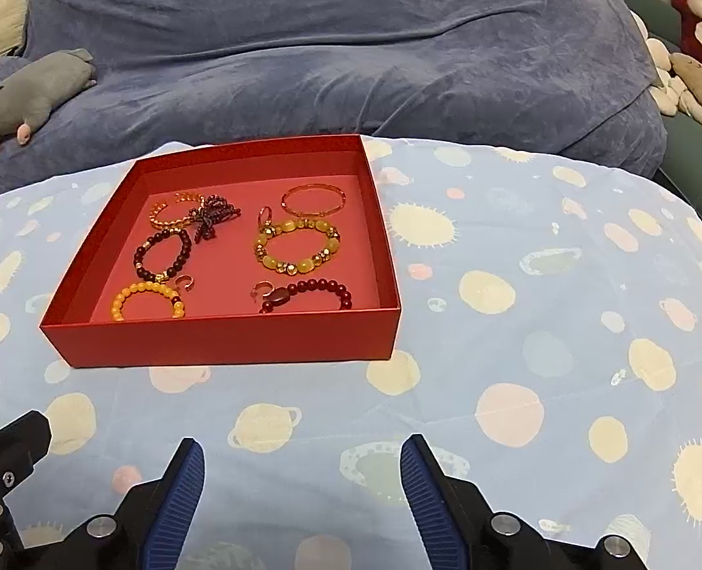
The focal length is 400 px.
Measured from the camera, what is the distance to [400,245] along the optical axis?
34.1 centimetres

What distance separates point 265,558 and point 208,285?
0.693 feet

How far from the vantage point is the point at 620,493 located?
0.190m

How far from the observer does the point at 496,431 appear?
0.225 m

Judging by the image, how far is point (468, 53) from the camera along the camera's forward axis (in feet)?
3.266

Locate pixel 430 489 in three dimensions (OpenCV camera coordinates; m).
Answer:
(0.020, 0.047, 0.086)

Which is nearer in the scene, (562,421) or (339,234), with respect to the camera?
(562,421)

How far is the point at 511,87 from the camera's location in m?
0.861

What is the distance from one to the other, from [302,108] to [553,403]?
31.22 inches

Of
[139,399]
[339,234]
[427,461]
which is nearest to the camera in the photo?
[427,461]

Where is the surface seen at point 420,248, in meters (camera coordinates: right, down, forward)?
(0.059, -0.031, 0.341)

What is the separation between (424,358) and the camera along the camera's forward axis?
10.36 inches

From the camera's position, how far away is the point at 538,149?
0.887m

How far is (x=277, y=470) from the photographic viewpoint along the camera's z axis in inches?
8.14

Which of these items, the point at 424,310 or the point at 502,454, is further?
the point at 424,310

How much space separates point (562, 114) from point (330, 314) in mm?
950

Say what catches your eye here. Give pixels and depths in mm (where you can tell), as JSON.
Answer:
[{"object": "orange bead bracelet", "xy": [148, 301]}, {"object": "red tray", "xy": [228, 342], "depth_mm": 238}, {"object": "yellow stone bracelet", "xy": [298, 244]}, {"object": "dark red bead bracelet", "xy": [308, 294]}]

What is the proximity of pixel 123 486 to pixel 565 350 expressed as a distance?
12.37 inches
